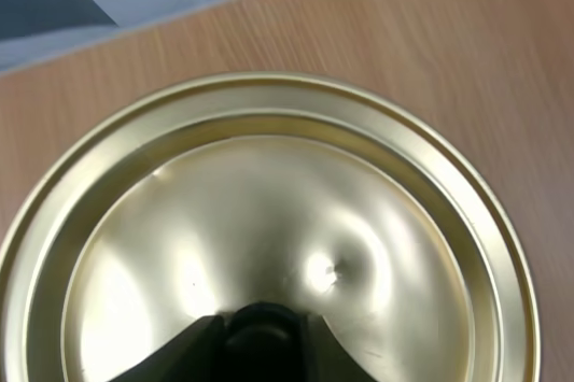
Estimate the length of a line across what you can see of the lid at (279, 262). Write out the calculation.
Physical size: about 18.1 cm
Edge pixels: (7, 236), (531, 288)
Size in pixels = sqrt((531 - 7)^2 + (288 - 236)^2) = 527 px
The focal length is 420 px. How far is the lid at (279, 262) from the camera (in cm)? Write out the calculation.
Distance from the camera = focal length * physical size / size in pixels = 420 * 18.1 / 527 = 14.4 cm
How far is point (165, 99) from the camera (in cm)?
14.9
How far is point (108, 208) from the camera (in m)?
0.155
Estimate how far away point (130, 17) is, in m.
0.315
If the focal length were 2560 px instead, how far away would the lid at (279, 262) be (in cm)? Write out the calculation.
Distance from the camera = focal length * physical size / size in pixels = 2560 * 18.1 / 527 = 87.9 cm
